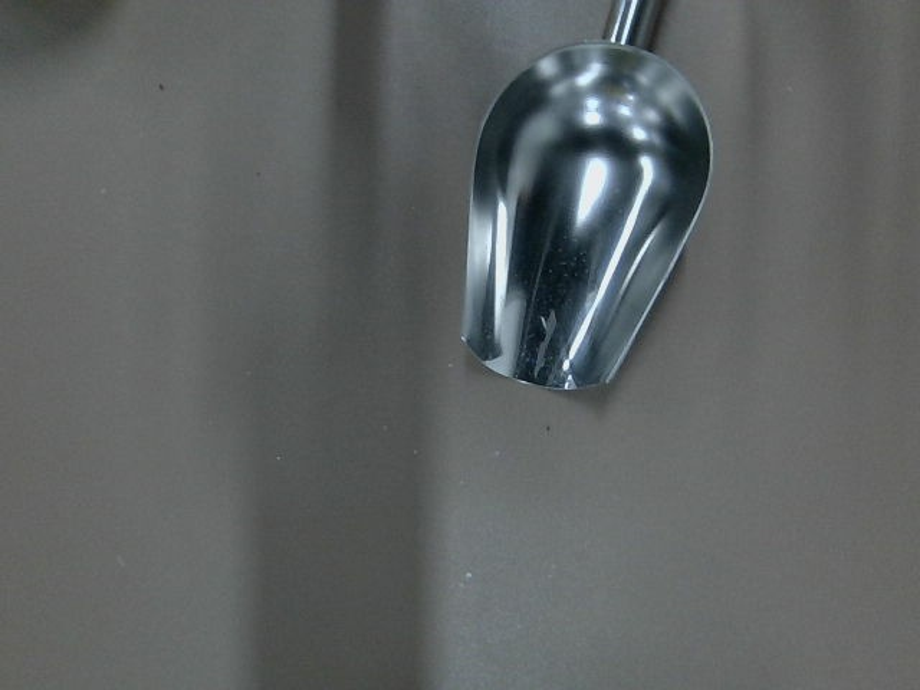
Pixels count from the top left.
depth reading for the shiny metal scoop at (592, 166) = 28.6 centimeters
